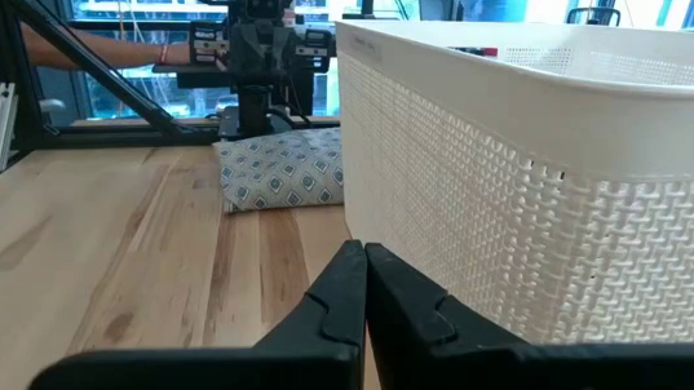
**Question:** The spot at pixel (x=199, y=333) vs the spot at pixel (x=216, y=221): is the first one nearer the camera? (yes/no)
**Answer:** yes

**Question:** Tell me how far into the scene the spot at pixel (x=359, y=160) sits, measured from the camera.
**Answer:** roughly 37.1 centimetres

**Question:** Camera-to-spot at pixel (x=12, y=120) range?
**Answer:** roughly 59.9 centimetres

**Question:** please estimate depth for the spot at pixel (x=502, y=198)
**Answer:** roughly 14.2 centimetres

